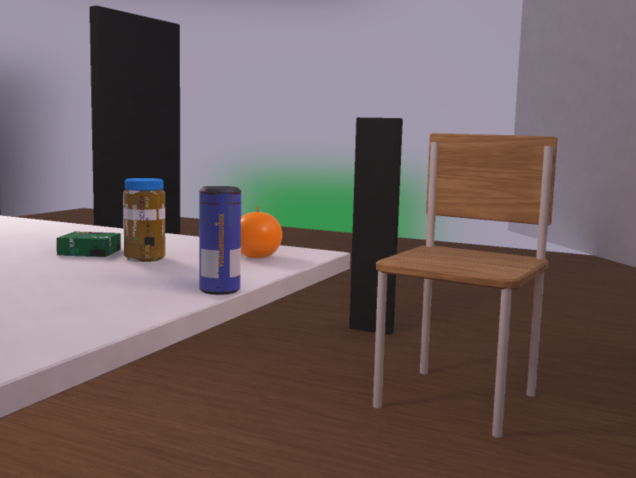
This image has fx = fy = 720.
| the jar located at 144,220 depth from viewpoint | 109.3 centimetres |
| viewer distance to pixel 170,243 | 128.6 centimetres |
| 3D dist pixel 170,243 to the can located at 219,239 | 41.7 centimetres |
